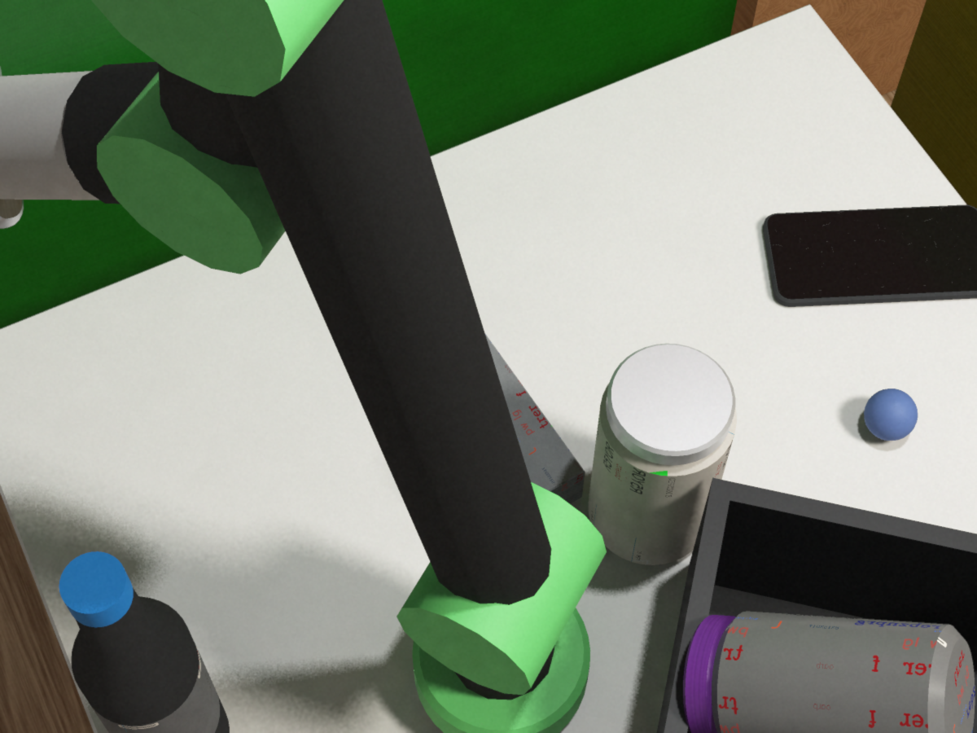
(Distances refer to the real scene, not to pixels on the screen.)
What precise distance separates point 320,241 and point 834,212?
2.000 feet

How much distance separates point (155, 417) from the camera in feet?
3.43

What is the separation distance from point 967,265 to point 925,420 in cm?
11.8

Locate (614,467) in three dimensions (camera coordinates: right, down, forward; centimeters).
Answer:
(6.9, 5.6, 90.6)

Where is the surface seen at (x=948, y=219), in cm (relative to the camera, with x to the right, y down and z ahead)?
(30.9, -9.9, 110.9)

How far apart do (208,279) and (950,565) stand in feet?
1.67

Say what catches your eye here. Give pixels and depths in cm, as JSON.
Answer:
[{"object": "jar", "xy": [659, 451], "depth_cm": 86.8}, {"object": "ball", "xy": [891, 414], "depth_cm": 101.1}]

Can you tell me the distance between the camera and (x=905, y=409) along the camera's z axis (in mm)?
1012

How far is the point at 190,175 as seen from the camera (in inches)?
24.27

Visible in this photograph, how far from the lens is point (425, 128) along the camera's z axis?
1288 millimetres

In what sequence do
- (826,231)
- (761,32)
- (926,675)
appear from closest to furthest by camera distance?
1. (926,675)
2. (826,231)
3. (761,32)

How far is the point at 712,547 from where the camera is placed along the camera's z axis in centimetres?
87.1

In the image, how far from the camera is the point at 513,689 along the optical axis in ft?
2.74

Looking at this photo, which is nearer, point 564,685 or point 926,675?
point 926,675

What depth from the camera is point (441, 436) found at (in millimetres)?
681

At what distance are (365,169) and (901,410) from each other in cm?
55.3

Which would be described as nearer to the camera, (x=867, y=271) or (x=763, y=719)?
(x=763, y=719)

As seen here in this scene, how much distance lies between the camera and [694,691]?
0.82m
